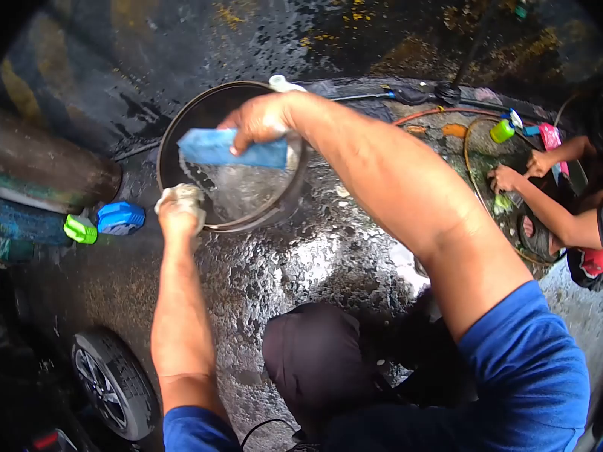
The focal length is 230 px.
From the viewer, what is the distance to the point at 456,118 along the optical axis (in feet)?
2.35

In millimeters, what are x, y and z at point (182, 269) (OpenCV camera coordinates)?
(-185, 66, 322)

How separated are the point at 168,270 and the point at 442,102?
1.04 meters

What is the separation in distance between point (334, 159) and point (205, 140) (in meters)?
0.21

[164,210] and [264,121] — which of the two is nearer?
[264,121]

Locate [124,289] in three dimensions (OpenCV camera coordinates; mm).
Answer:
(-828, 282, 819)

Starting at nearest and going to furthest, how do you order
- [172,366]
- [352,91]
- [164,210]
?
[172,366], [164,210], [352,91]

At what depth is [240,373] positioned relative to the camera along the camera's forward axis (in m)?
0.69

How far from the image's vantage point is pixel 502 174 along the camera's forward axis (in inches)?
21.05

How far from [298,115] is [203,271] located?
2.232 feet

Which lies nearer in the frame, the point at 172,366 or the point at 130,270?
the point at 172,366

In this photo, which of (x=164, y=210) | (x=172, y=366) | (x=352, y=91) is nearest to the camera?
(x=172, y=366)

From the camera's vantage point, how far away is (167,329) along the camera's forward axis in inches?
10.40

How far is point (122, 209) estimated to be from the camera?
0.71 m

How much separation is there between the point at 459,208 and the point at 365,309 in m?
0.58

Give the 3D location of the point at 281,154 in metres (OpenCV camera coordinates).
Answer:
(-0.030, -0.103, 0.324)

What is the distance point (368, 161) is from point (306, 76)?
713 mm

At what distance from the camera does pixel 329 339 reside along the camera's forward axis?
0.35 meters

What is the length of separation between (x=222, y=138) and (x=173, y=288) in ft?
0.77

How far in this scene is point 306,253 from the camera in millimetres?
716

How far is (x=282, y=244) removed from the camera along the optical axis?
0.73 metres

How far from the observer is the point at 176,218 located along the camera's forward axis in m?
0.34

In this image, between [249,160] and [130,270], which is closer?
[249,160]
